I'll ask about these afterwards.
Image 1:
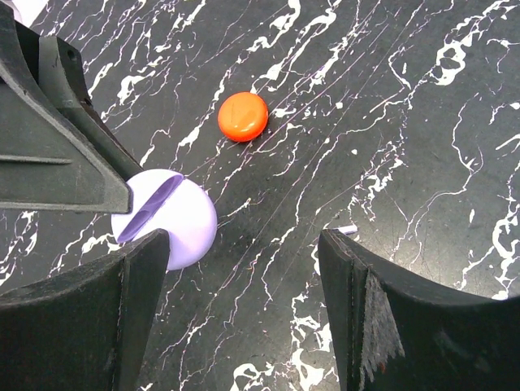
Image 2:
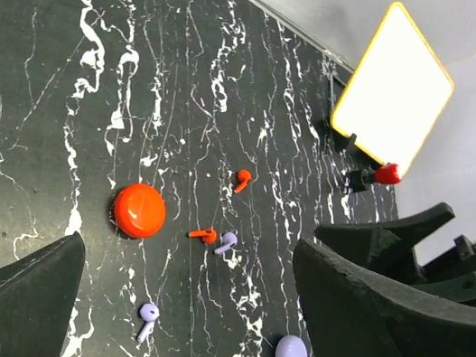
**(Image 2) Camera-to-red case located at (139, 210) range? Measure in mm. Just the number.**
310

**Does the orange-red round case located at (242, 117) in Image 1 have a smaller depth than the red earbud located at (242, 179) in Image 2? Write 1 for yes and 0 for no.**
1

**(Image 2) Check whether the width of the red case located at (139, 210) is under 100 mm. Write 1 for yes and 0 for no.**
1

